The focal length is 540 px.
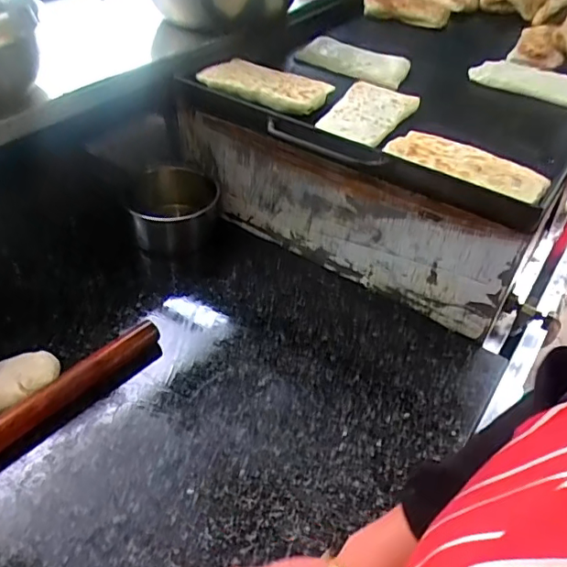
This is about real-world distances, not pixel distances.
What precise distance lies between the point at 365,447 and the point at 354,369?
0.104 meters

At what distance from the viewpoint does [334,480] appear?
538mm

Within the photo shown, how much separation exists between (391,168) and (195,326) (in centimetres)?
29.7

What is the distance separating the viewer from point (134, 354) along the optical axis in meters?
0.616

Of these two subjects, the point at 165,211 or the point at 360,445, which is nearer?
the point at 360,445

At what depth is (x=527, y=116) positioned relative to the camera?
78.8cm

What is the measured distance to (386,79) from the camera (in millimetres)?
790

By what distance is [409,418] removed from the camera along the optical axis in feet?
1.954

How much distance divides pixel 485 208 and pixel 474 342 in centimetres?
19.0

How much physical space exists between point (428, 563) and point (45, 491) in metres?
0.404

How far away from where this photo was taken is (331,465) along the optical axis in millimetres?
549

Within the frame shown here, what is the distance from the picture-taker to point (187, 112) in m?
0.736

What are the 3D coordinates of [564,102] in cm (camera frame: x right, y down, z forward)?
(42.6, -27.5, 81.6)

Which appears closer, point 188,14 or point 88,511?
point 88,511

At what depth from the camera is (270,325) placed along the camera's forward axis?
0.679 meters

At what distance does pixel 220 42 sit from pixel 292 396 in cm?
52.1

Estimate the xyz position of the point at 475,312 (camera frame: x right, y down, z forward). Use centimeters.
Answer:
(23.9, 3.6, 66.9)

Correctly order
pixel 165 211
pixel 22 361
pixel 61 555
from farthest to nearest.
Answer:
pixel 165 211 → pixel 22 361 → pixel 61 555

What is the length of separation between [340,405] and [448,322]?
20.1 centimetres

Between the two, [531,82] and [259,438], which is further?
[531,82]

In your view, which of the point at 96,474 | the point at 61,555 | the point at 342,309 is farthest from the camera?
the point at 342,309

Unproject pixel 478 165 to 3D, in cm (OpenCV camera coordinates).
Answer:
(21.6, -13.1, 59.7)

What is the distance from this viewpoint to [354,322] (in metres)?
0.693
